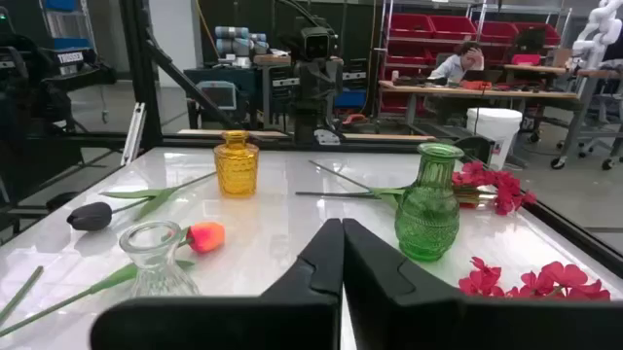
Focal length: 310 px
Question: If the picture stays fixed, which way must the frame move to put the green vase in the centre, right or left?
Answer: Right.

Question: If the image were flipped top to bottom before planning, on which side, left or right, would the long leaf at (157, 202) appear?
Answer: Left.

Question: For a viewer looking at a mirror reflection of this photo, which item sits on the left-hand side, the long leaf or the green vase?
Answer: The green vase.

